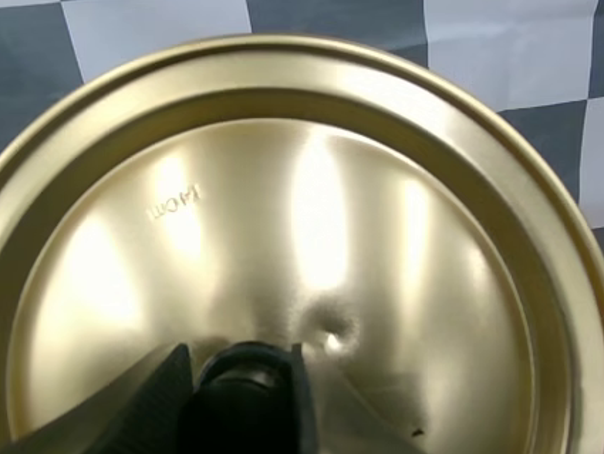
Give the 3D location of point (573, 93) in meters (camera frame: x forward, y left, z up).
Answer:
(0.537, -0.265, 0.131)

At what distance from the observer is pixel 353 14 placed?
0.494m

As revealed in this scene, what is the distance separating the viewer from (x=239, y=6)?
0.485 m

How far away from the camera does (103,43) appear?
49.3 centimetres

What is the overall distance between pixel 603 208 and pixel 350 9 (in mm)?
350

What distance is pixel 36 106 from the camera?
516mm

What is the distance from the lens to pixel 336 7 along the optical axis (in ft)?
1.608

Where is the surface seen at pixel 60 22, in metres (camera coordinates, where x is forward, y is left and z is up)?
(0.481, 0.212, 0.180)

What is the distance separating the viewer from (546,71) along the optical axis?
0.527 metres

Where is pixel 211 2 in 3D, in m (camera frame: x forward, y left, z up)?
(0.482, 0.080, 0.197)

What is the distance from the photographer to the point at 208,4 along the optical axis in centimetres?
48.3

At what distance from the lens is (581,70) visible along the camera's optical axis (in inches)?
20.74

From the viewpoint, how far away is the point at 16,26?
481 millimetres
